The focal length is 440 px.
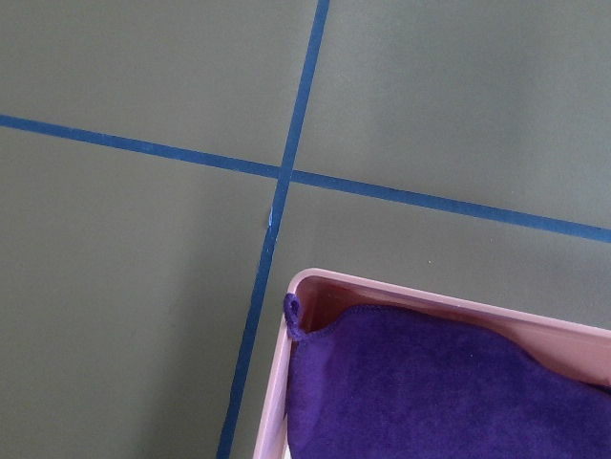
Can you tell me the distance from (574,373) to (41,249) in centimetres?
44.0

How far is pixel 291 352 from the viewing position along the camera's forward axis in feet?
0.92

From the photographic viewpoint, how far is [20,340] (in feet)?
1.21

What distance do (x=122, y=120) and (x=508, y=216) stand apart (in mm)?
333

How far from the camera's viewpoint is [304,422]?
309mm

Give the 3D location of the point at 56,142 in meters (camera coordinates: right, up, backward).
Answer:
(-0.219, 0.075, -0.387)

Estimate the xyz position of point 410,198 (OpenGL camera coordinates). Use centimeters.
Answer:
(8.5, 2.4, -35.8)

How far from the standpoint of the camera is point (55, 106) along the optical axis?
1.281 feet

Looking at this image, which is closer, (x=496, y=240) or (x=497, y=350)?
(x=497, y=350)

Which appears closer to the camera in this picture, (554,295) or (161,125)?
(554,295)

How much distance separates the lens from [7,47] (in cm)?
40.1

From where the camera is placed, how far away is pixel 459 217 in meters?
0.35

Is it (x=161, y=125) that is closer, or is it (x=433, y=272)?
(x=433, y=272)

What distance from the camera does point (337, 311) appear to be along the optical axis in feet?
1.12

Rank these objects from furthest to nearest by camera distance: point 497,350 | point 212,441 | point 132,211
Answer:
point 132,211 → point 212,441 → point 497,350

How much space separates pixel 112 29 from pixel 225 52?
107mm

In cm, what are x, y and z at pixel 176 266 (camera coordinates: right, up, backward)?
(-10.8, -3.2, -36.6)

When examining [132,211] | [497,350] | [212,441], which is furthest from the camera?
[132,211]

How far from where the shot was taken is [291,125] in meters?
0.37

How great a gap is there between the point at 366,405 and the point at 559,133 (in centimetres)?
26.5

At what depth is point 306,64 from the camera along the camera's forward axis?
37.6 centimetres

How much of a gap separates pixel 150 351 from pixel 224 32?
0.28 meters

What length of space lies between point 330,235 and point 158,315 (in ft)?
0.51
